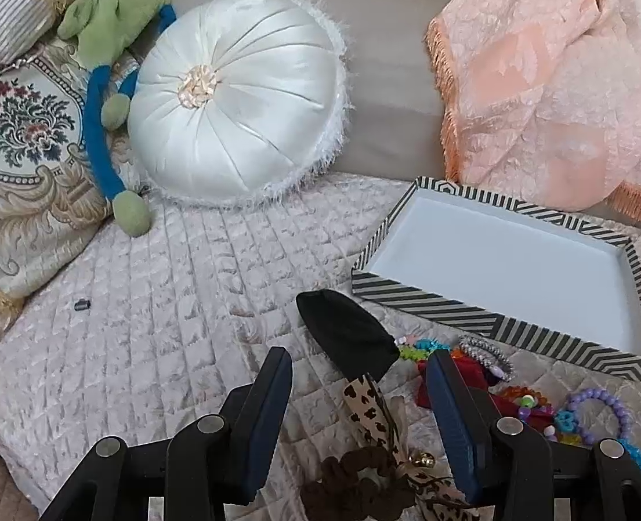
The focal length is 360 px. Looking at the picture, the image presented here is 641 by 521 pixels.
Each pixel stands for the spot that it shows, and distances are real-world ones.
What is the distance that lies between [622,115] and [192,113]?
656 mm

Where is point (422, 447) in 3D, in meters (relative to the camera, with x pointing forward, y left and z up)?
(0.231, -0.073, -0.138)

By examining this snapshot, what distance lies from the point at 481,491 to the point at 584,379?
0.974 feet

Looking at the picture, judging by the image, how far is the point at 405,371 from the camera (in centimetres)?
29.3

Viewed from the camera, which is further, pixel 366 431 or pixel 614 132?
pixel 614 132

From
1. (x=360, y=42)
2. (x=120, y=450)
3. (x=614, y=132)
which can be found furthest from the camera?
(x=360, y=42)

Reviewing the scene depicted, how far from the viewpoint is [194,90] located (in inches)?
18.95

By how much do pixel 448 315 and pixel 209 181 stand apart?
0.374m

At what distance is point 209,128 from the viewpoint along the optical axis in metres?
0.476

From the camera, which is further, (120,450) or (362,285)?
(362,285)

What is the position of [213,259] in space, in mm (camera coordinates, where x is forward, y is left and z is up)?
(431, 133, 2)

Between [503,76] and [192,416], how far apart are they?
22.20 inches

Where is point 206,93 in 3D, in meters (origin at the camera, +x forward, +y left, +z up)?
(0.479, 0.175, 0.250)

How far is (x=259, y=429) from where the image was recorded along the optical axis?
0.080 m

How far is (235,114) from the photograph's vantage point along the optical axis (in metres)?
0.468

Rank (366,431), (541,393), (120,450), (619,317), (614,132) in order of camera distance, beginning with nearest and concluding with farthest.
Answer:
1. (120,450)
2. (366,431)
3. (541,393)
4. (619,317)
5. (614,132)

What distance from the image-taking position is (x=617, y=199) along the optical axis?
0.425 m

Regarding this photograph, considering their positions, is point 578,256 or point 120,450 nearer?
point 120,450

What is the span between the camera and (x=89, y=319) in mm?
368

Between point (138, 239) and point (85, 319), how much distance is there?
161 millimetres

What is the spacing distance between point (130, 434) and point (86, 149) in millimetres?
461

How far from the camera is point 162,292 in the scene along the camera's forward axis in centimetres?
39.4

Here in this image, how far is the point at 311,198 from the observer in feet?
1.760
